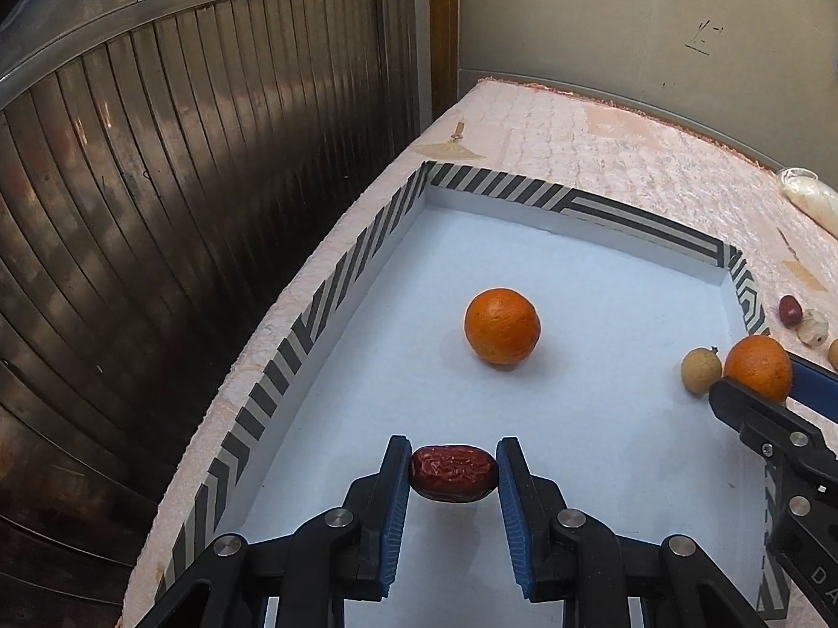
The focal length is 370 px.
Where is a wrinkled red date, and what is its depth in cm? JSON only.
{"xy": [457, 474], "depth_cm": 10.8}
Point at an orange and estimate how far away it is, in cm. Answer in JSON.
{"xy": [502, 324], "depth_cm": 15.1}
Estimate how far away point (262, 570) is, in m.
0.063
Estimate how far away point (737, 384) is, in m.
0.108
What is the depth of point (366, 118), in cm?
45.7
